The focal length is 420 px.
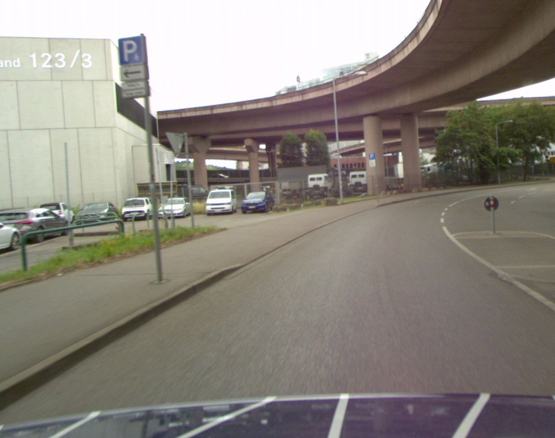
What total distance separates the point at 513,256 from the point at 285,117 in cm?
5008

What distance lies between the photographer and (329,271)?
26.0 ft

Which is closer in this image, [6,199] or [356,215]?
[356,215]

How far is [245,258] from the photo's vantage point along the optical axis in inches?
373

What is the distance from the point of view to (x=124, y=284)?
7.43 metres

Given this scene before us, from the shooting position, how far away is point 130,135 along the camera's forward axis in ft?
150

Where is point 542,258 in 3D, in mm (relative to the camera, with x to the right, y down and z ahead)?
(5415, 834, 7760)

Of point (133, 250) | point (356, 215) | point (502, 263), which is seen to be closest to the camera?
point (502, 263)

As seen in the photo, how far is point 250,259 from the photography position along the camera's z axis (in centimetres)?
936

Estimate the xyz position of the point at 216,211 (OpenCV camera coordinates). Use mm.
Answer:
(-4094, -598, 31336)

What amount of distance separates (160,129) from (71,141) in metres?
31.8

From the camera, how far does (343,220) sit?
17.1 m

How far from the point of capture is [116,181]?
4155 cm

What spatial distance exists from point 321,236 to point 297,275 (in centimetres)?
521

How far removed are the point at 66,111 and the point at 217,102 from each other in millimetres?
22769

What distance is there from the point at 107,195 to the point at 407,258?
37.5 metres

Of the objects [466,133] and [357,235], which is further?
[466,133]

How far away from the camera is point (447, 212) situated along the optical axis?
19391mm

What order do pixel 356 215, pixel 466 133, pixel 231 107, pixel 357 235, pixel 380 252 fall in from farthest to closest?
pixel 231 107, pixel 466 133, pixel 356 215, pixel 357 235, pixel 380 252

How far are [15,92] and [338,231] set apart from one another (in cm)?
3798

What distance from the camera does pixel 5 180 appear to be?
4081 cm

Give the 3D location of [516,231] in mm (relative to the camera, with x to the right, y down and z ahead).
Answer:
(7403, 422, 11794)

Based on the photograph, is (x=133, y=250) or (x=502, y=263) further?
(x=133, y=250)
